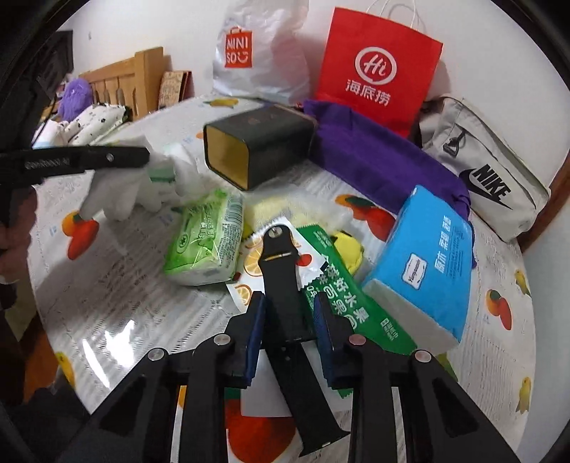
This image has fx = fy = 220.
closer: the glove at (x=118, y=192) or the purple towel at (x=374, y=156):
The glove
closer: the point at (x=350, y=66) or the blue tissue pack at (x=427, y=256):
The blue tissue pack at (x=427, y=256)
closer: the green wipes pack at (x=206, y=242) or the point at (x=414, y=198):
The green wipes pack at (x=206, y=242)
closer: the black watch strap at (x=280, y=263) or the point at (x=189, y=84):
The black watch strap at (x=280, y=263)
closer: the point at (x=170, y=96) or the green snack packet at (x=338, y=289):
The green snack packet at (x=338, y=289)
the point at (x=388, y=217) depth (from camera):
25.3 cm
